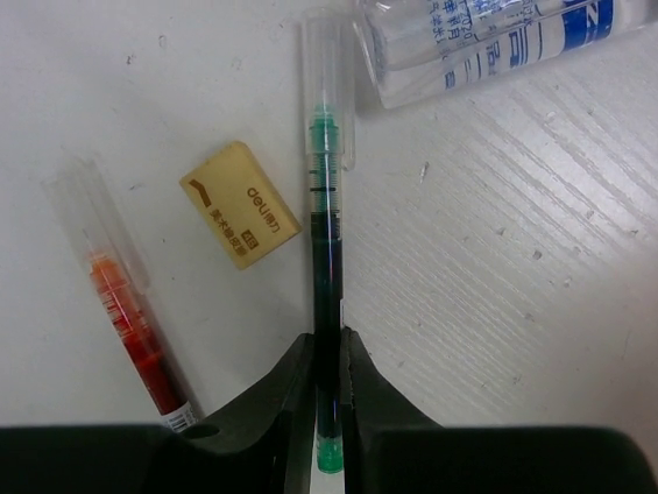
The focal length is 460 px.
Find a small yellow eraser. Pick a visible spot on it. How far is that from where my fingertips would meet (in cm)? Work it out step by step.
Where the fingertips would meet: pixel (330, 342), depth ≈ 14.9 cm
Small yellow eraser: pixel (230, 189), depth ≈ 13.2 cm
Ahead = object depth − fingertip depth = 13.2 − 14.9 = -1.7 cm
Right of the fingertips ≈ -2.8 cm
Down from the fingertips ≈ -4.6 cm
Straight-line distance = √(ahead² + right² + down²) = √((-1.7)² + (-2.8)² + (-4.6)²) = 5.6 cm
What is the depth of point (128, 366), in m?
0.158
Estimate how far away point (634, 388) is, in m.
0.145
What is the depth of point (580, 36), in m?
0.118
